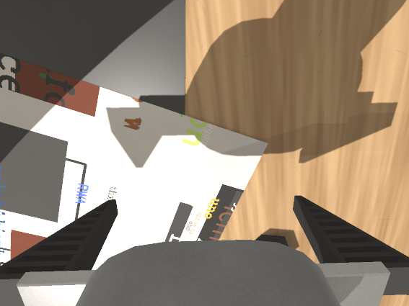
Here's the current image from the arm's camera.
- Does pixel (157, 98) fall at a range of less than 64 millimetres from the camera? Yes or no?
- No.
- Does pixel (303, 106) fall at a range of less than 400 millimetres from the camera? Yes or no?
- Yes.
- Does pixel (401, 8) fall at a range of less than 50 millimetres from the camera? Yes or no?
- No.
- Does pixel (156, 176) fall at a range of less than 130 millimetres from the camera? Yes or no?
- No.
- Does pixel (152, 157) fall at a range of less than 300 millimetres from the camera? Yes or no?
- Yes.
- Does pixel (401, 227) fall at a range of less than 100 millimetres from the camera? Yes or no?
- No.
